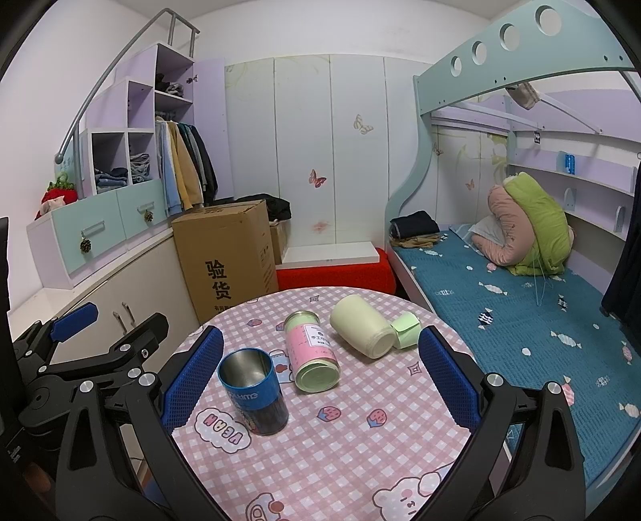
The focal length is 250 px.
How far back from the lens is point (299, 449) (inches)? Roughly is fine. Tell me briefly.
In camera coordinates, point (299, 449) has a depth of 10 inches.
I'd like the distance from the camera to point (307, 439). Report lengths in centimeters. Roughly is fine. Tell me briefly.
Relative to the camera, point (307, 439) sits at a depth of 26 centimeters.
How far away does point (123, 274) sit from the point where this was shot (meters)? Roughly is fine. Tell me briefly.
The estimated depth of point (123, 274) from the camera is 0.75 meters.
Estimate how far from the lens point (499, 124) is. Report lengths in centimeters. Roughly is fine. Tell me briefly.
The estimated depth of point (499, 124) from the camera is 141 centimeters.
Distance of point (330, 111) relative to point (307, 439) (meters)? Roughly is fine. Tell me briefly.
The segment joining point (307, 439) and point (330, 111) has a length of 1.79 meters.
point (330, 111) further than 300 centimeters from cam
no
